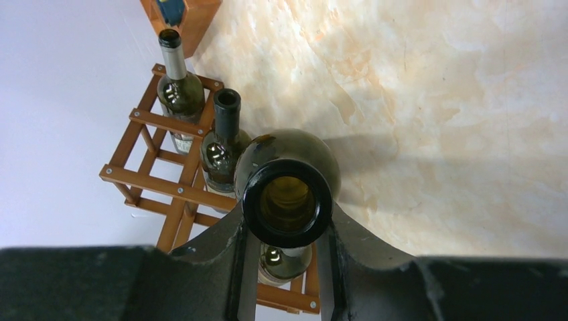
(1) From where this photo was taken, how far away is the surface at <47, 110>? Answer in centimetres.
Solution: approx. 52.4 cm
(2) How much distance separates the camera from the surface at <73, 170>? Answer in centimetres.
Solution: approx. 55.0 cm
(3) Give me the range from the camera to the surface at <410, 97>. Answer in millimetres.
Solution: approx. 211 mm
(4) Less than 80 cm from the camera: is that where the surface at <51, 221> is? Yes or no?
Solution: yes
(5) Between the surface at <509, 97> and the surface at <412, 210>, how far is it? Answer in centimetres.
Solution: approx. 13.4 cm
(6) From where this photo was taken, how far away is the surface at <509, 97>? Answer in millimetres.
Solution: approx. 158 mm
